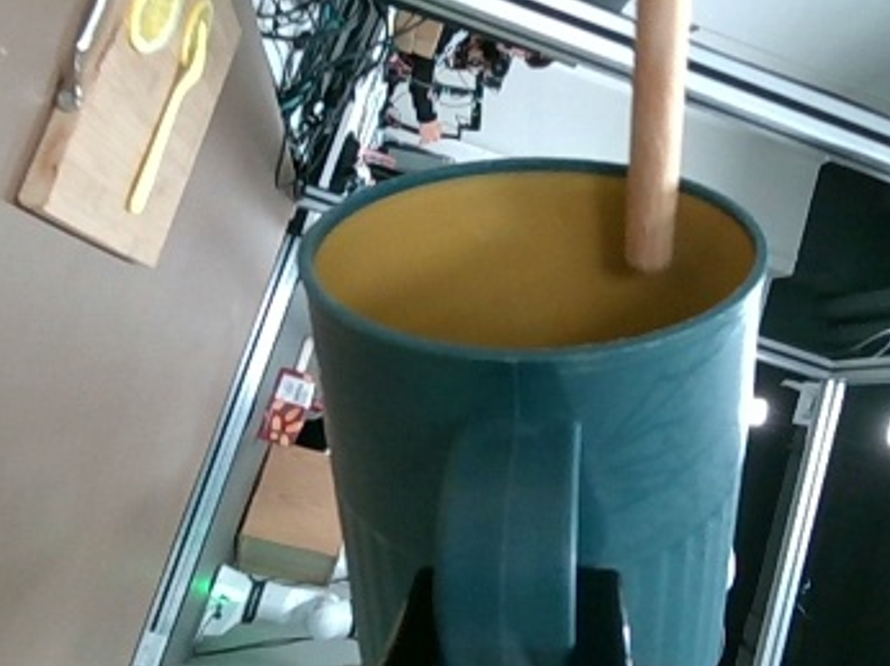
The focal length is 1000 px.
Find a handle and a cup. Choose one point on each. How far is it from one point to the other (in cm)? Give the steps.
Handle: pixel (505, 564), depth: about 12.7 cm
Cup: pixel (533, 397), depth: about 14.2 cm
Offset in the image plane: about 1.9 cm
Depth offset = 14.2 - 12.7 = 1.5 cm
Straight-line distance = sqrt(offset in the image plane^2 + depth offset^2) = sqrt(1.9^2 + 1.5^2) = 2.4 cm
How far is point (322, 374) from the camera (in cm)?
16.4
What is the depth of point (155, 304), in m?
1.03
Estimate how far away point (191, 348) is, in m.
1.32
